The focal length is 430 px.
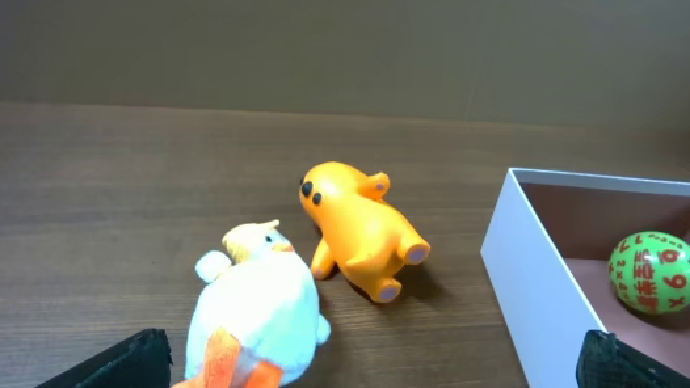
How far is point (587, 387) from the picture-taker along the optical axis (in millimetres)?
88

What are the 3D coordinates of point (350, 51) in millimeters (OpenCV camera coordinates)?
(9, -190, 573)

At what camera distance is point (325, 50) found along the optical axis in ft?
1.866

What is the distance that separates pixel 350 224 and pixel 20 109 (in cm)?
48.1

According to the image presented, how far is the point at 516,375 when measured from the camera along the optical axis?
281mm

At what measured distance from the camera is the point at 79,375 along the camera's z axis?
7.3cm

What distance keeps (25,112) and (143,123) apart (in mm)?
140

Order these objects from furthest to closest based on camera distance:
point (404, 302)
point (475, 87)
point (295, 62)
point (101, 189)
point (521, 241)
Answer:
point (475, 87) > point (295, 62) > point (101, 189) > point (404, 302) > point (521, 241)

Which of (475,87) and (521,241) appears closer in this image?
(521,241)

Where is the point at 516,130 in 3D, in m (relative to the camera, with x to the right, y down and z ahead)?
(0.262, -0.097, 0.633)

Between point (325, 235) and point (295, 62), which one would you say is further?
point (295, 62)

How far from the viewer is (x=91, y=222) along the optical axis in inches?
15.17

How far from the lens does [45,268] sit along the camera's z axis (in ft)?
1.102

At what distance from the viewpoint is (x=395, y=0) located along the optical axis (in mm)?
539

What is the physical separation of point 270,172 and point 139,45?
0.244m

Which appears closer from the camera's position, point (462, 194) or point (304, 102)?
point (462, 194)

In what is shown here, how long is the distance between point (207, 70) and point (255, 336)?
43.9 centimetres

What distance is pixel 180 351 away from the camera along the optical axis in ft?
0.929

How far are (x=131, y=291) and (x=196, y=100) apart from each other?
0.337 meters

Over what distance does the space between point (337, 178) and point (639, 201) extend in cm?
25.8

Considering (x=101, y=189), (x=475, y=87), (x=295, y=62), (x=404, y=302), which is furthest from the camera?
(x=475, y=87)

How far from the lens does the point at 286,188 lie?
0.456 meters

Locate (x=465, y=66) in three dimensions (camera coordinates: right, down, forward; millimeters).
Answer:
(171, -182, 597)
